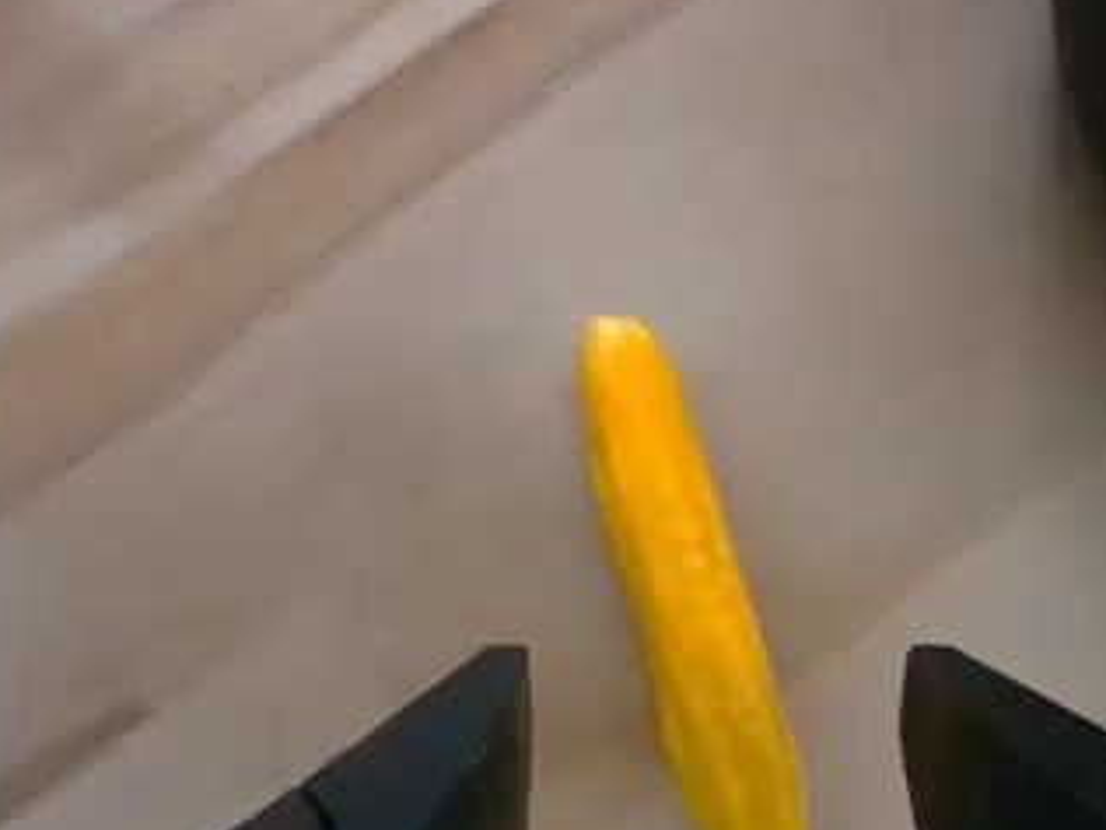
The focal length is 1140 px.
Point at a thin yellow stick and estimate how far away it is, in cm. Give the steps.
Position in the image: (691, 597)
Edges: (632, 617), (746, 583)
Size in pixels = sqrt((746 - 632)**2 + (617 - 583)**2) = 119 px
Physical size ~ 1.4 cm
Distance from the camera = focal length * physical size / size in pixels = 1140 * 1.4 / 119 = 13.4 cm
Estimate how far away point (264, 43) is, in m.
0.13
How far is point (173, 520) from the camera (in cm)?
13.1
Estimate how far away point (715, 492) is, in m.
0.14
